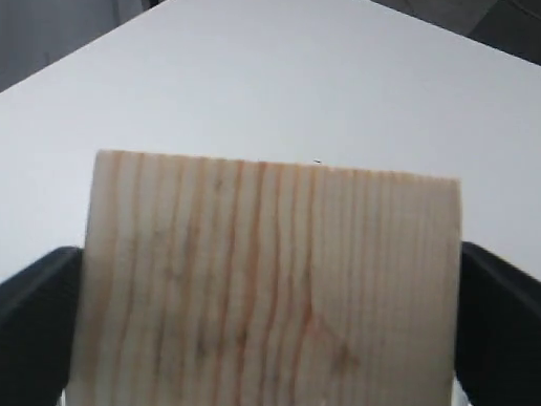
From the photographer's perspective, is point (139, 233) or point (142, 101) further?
point (142, 101)

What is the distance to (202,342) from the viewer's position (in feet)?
0.249

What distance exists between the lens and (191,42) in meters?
0.592

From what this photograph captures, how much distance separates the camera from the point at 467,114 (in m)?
0.547

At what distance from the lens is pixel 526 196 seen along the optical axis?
0.479 meters

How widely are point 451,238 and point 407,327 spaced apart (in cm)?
1.8

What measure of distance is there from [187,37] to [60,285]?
0.547 meters

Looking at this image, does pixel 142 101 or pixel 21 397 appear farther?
pixel 142 101

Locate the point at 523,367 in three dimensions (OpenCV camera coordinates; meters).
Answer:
(0.042, 0.027, 0.090)

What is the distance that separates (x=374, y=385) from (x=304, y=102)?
49.4 cm

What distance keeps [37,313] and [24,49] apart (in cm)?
112.6

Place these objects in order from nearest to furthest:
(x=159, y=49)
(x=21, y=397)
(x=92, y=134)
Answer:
(x=21, y=397) → (x=92, y=134) → (x=159, y=49)

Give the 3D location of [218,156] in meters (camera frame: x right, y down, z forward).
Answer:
(-0.049, -0.043, 0.478)

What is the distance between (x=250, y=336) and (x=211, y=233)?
24mm

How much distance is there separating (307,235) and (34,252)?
355mm

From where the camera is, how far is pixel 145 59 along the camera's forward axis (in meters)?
0.564

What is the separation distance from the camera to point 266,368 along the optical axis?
94 millimetres

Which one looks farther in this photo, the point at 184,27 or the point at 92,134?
the point at 184,27

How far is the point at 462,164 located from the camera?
49.9cm

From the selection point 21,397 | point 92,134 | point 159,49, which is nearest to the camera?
point 21,397

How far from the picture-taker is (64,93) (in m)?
0.515

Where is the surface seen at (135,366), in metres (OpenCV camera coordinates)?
(-0.024, 0.030, 0.096)

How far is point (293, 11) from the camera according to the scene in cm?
65.4
